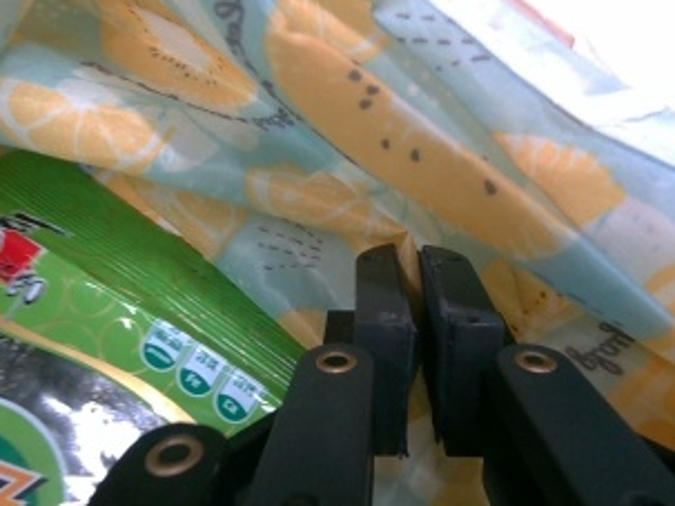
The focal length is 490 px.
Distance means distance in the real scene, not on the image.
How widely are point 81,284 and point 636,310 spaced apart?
0.106 m

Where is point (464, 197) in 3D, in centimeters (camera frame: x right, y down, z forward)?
(2.0, -0.9, 7.5)

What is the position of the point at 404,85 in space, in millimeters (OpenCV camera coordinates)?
(11, -27, 79)

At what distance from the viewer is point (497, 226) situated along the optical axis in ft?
0.243

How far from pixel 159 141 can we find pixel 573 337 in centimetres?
8.4

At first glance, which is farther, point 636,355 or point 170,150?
point 170,150

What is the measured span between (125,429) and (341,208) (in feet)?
0.204

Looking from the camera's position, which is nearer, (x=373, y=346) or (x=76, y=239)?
(x=373, y=346)

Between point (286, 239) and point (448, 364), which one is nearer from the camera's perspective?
point (448, 364)

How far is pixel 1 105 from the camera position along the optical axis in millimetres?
95

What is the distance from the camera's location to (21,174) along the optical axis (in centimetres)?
10.7

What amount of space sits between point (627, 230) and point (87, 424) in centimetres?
10.5

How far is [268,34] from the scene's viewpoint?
0.266 ft

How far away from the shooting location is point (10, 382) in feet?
0.336

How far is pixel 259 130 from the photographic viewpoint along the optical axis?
0.314 ft

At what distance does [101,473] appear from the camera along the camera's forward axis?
97 mm

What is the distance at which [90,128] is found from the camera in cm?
9.4

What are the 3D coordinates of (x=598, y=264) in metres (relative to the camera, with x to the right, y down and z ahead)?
(0.038, 0.002, 0.068)

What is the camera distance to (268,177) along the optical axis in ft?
0.315

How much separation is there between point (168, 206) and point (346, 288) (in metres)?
0.041

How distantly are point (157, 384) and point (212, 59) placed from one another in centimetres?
6.7
